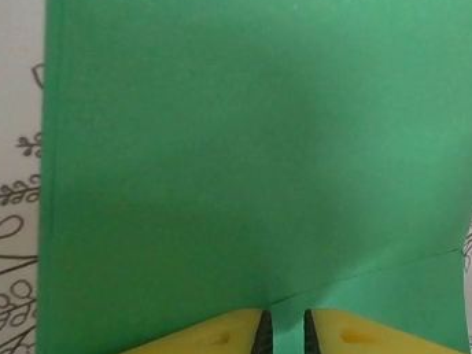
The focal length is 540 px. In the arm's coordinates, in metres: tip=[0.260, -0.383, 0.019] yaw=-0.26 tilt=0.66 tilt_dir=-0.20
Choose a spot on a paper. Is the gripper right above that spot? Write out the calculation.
Paper: pixel (299, 52)
Spot straight below the gripper: (278, 323)
Gap right in the picture ≈ 0.004 m
Gap up in the picture ≈ 0.049 m
Picture right, in the arm's axes = (cos(yaw), sin(yaw)) = (cos(-0.26), sin(-0.26)) = (0.966, -0.257)
Picture up, in the arm's axes = (-sin(yaw), cos(yaw)) = (0.257, 0.966)
Move = gap right × picture right + gap up × picture up = 0.004 × (0.966, -0.257) + 0.049 × (0.257, 0.966) = (0.016, 0.046) m
Goal = tip + move = (0.260, -0.383) + (0.016, 0.046) = (0.276, -0.337) m
Distance to move = √(0.016² + 0.046²) = 0.049 m
Lined up (within 0.02 m)? 0.049 ≥ 0.02, so no
